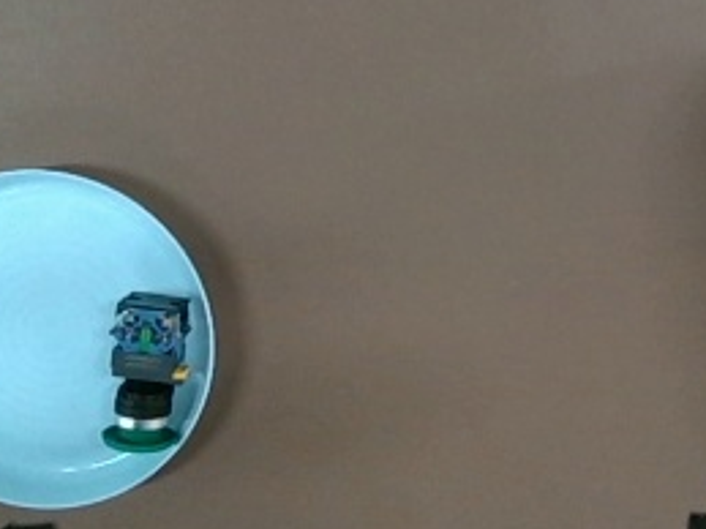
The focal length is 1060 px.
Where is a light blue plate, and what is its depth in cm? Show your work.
Location: (6, 276)
Edges: (40, 170), (40, 508)
Span in the image = 508 - 170 = 338 px
Actual span ≈ 18.3 cm
Depth = focal length × actual span / span in the image = 1060 × 18.3 / 338 = 57.4 cm
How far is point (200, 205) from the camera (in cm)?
56.4
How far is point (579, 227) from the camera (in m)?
0.563
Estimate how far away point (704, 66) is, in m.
0.552
